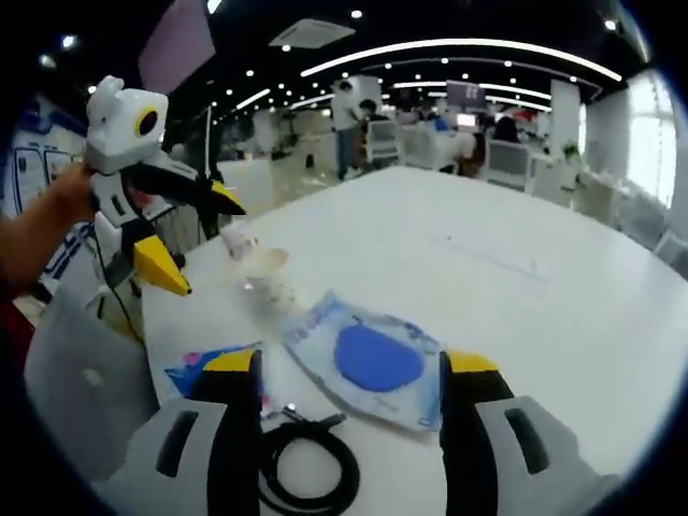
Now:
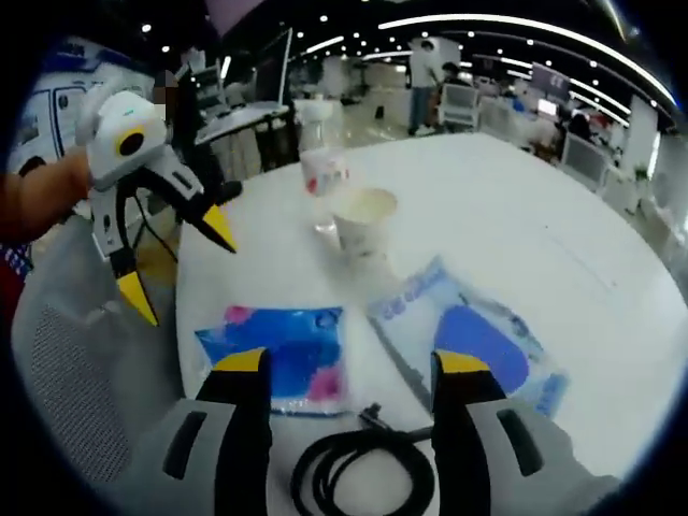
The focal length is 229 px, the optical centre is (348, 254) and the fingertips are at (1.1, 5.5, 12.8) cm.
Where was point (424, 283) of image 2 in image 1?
[320, 313]
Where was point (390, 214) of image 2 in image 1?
[283, 266]
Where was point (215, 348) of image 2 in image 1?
[181, 381]
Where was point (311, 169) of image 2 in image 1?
[229, 241]
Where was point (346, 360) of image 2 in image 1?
[270, 378]
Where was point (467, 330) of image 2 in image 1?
[362, 343]
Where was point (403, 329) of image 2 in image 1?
[309, 349]
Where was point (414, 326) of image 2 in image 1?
[317, 346]
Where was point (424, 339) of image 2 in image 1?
[325, 354]
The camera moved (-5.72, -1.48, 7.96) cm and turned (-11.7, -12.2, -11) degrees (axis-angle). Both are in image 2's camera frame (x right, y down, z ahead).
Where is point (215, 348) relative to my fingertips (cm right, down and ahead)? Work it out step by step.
In image 1: (181, 381)
Lens distortion: too large to triangulate
Depth ≈ 16.1 cm
Right of the camera ≈ -11.5 cm
Down from the camera ≈ 8.2 cm
Offset = (right, down, depth) - fingertips = (-11.5, 8.2, 16.1) - (1.1, 5.5, 12.8) = (-12.6, 2.7, 3.3) cm
If I closed now, would that point be between the fingertips? no
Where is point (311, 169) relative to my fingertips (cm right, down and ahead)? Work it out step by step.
In image 1: (229, 241)
Lens distortion: too large to triangulate
Depth ≈ 25.7 cm
Right of the camera ≈ -4.4 cm
Down from the camera ≈ -10.1 cm
Offset = (right, down, depth) - fingertips = (-4.4, -10.1, 25.7) - (1.1, 5.5, 12.8) = (-5.5, -15.6, 12.9) cm
If I closed now, would that point be between the fingertips? no
